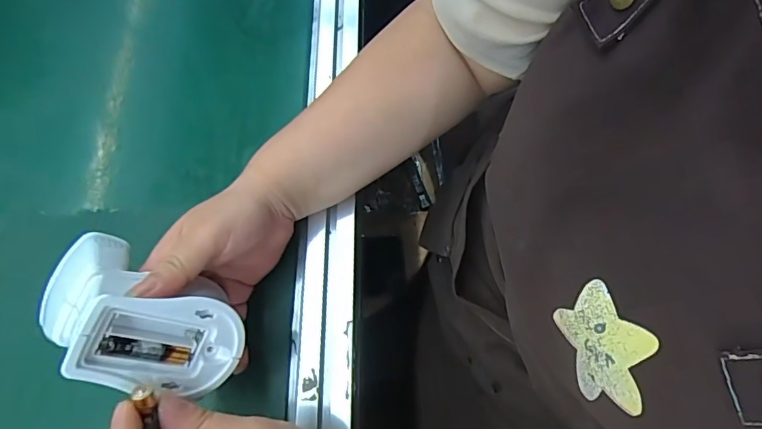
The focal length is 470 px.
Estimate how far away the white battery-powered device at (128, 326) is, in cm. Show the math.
Opposite edges: (48, 281), (233, 374)
Real size ≈ 13.1 cm
Size in pixels = √((233 − 48)² + (374 − 281)²) = 207 px
Depth = focal length × real size ÷ size in pixels = 470 × 13.1 ÷ 207 = 29.7 cm
